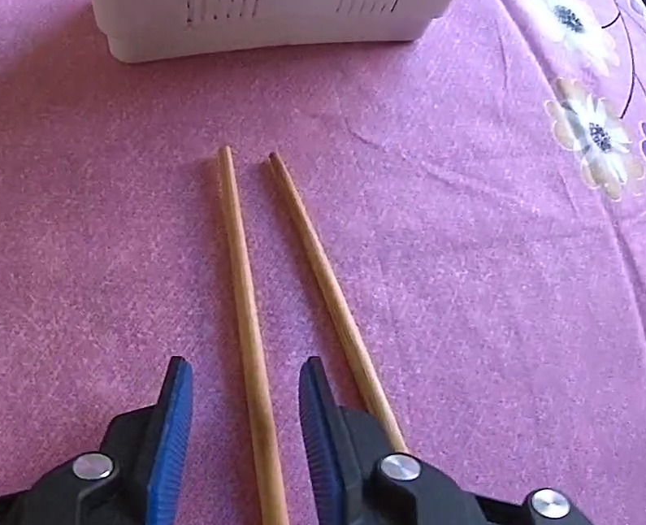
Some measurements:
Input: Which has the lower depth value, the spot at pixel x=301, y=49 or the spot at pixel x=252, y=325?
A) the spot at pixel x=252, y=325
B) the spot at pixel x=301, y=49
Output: A)
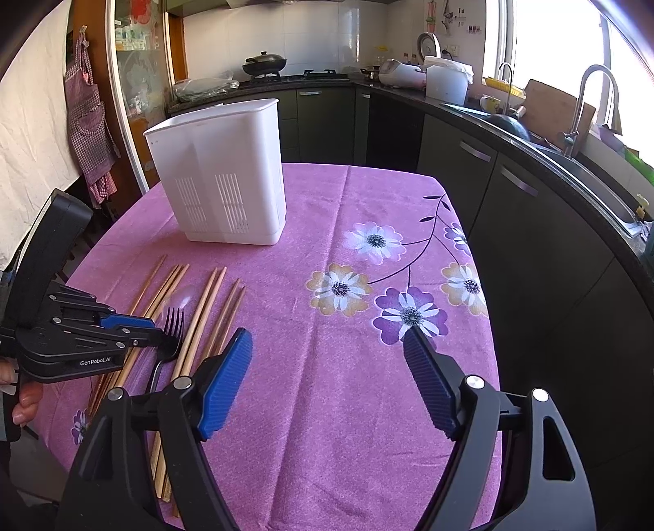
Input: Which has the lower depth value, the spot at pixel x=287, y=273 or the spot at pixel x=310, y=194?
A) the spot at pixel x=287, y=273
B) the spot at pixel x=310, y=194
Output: A)
